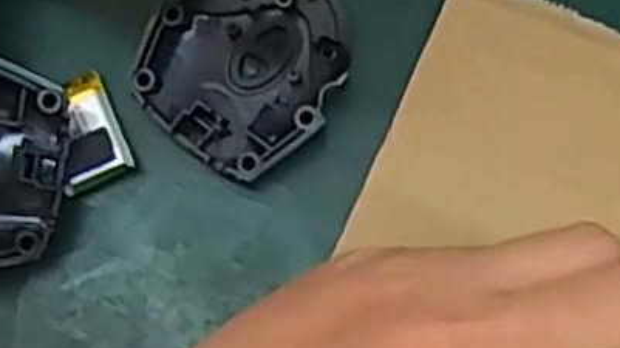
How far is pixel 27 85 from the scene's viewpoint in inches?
10.14

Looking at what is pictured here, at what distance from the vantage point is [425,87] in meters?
0.275

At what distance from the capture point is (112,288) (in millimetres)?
271

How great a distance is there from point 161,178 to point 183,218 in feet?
0.044

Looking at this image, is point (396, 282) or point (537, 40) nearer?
point (396, 282)

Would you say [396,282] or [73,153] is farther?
[73,153]

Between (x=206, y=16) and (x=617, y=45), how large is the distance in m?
0.116

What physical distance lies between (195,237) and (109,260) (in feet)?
0.081

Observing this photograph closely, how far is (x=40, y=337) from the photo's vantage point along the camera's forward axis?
0.267 m

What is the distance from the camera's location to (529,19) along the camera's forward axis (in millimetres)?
277

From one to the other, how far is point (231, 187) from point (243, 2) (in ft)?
0.178

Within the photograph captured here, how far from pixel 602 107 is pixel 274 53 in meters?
0.092

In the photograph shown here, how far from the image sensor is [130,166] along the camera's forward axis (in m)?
0.275

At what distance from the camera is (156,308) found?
0.269m

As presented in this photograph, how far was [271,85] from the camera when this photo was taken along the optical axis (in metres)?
0.281

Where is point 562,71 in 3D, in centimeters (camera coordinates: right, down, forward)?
(6.9, -2.8, 27.2)

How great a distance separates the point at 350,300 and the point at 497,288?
0.030 metres

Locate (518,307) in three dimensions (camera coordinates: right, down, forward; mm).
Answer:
(40, 26, 191)

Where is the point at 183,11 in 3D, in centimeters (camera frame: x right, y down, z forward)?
(-3.6, -4.5, 27.5)

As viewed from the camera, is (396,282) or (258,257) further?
(258,257)

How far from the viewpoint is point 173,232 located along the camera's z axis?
0.903ft
